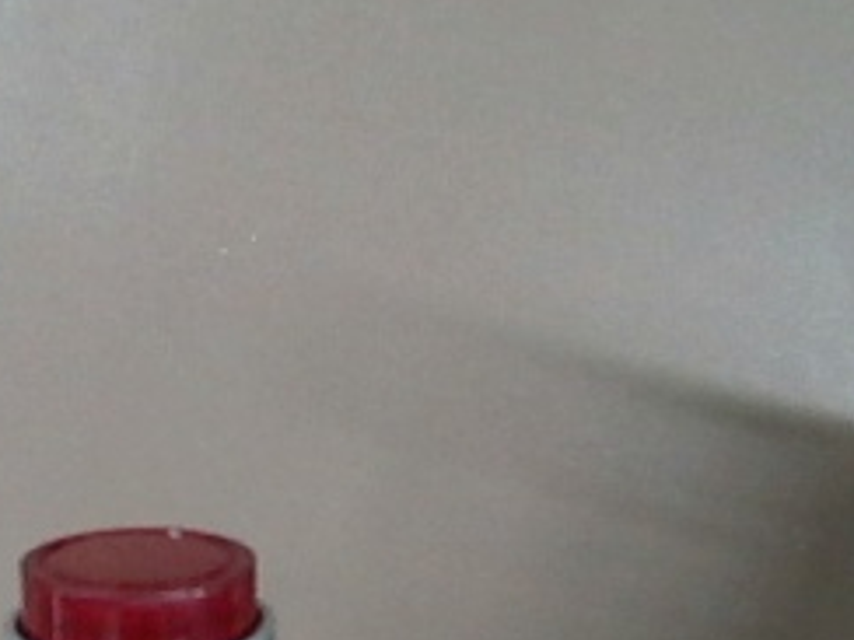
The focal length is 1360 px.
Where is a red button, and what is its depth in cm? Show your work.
Pixel: (162, 592)
Endpoints: (22, 594), (253, 594)
Span in pixels = 253 − 22 = 231 px
Physical span ≈ 2.2 cm
Distance = focal length × physical span / span in pixels = 1360 × 2.2 / 231 = 13.0 cm
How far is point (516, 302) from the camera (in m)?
0.415
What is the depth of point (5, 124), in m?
0.408
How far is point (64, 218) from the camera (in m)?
0.413
